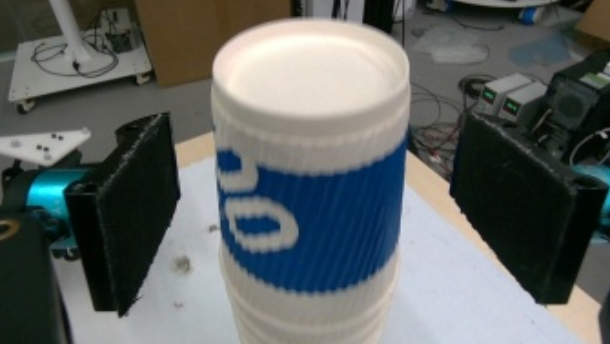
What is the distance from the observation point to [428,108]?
188.1cm

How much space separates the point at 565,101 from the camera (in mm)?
1407

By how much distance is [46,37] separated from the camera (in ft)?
7.422

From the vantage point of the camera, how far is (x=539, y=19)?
2585 millimetres

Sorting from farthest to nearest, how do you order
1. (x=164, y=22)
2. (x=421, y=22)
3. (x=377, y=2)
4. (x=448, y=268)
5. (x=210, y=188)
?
(x=421, y=22)
(x=164, y=22)
(x=377, y=2)
(x=210, y=188)
(x=448, y=268)

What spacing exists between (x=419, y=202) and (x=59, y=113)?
6.072 ft

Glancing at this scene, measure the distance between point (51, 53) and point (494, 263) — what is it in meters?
2.401

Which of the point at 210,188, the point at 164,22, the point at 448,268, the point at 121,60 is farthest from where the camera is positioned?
the point at 121,60

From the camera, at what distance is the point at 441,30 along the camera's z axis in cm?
248.3

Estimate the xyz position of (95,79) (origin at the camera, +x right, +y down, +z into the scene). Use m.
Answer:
(-1.042, -0.462, 1.893)

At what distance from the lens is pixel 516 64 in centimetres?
215.4

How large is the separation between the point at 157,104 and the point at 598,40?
2.468 meters

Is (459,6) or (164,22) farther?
(459,6)

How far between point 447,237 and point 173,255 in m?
0.358

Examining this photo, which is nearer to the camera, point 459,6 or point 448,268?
point 448,268

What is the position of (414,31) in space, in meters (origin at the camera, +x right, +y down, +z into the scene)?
(0.680, -0.878, 2.478)

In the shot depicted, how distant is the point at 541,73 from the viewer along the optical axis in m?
2.076

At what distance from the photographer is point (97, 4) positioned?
224.3cm

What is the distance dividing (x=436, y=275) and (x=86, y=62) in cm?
211.1

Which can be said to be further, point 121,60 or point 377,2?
point 121,60

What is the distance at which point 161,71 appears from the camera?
200.1 centimetres

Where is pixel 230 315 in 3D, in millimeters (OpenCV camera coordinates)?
(-85, 163, 451)

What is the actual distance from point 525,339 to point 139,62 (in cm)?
206.8
